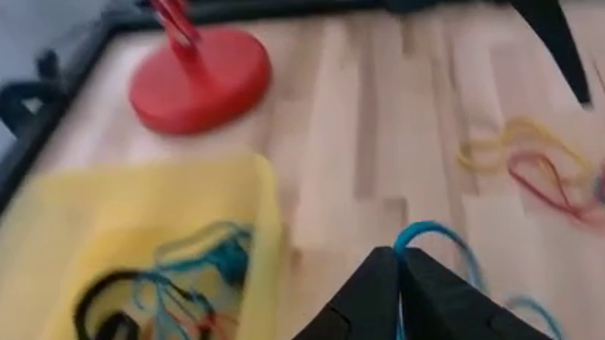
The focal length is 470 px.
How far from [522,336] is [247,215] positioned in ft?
1.075

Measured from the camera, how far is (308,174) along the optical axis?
1.335 feet

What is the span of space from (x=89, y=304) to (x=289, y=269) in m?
0.147

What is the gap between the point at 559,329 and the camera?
275 millimetres

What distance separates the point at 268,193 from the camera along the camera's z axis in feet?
1.071

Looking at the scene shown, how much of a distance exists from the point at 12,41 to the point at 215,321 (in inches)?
117.54

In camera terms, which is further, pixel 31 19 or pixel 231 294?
pixel 31 19

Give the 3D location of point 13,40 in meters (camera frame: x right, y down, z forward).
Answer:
(-1.568, -0.708, 2.782)

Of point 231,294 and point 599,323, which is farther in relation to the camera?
point 231,294

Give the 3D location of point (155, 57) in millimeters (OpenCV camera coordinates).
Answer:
(-155, -119, 527)

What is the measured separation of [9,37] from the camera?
2818 mm

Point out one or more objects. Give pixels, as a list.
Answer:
- blue band [446,242]

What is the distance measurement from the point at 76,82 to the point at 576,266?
1.746 ft

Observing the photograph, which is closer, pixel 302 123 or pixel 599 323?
pixel 599 323

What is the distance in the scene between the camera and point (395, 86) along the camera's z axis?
1.507 ft

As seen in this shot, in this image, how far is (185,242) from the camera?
0.385 meters

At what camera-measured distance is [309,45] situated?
53.3 centimetres

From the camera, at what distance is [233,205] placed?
15.06 inches
